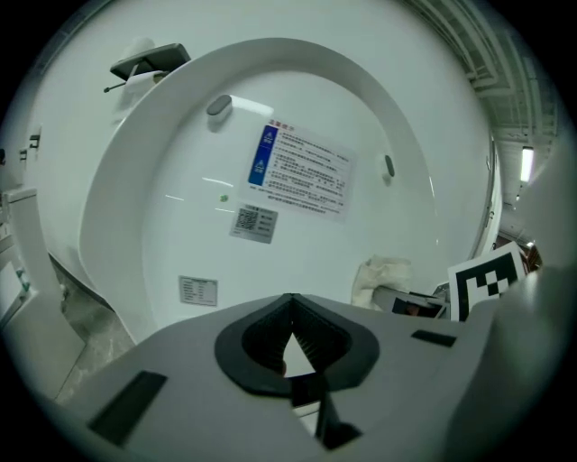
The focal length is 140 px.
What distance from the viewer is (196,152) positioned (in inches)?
4.92

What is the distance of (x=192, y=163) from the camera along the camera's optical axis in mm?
126

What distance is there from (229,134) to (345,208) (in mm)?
179

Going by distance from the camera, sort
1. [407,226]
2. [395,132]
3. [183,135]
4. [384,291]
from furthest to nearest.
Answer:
[407,226]
[395,132]
[384,291]
[183,135]

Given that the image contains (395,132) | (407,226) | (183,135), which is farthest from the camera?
(407,226)

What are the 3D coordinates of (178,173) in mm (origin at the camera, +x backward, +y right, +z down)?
(-122, -125, -64)

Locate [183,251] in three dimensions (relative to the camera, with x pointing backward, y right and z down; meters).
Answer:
(-0.133, -0.122, 0.024)

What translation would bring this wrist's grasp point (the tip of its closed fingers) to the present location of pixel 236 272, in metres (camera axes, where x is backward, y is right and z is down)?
(-0.043, -0.071, -0.003)

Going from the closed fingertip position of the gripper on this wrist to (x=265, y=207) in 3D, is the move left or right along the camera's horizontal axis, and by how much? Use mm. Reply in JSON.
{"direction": "left", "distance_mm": 36}

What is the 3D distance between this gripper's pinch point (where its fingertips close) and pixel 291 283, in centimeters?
6.6

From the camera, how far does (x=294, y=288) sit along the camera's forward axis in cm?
17.5

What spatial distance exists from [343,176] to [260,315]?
0.190 m

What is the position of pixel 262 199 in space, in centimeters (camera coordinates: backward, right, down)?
(-15.3, -3.1, -3.5)

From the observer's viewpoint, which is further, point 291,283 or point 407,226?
point 407,226

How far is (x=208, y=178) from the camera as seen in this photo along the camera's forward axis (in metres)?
0.133

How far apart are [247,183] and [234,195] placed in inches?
0.77

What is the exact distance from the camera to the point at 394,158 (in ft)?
0.657

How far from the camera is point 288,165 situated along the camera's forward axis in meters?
0.158

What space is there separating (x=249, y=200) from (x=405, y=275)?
0.744 feet

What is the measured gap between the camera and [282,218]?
0.162 m

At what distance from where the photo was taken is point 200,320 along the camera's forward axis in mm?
61

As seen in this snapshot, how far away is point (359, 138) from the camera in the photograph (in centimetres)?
18.0

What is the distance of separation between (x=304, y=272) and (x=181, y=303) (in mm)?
169

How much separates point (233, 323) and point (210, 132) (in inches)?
7.43

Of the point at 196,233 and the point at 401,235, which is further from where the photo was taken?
the point at 401,235

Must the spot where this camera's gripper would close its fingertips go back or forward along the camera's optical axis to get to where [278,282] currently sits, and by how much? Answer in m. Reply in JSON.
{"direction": "forward", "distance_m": 0.058}

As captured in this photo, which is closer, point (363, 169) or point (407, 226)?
point (363, 169)
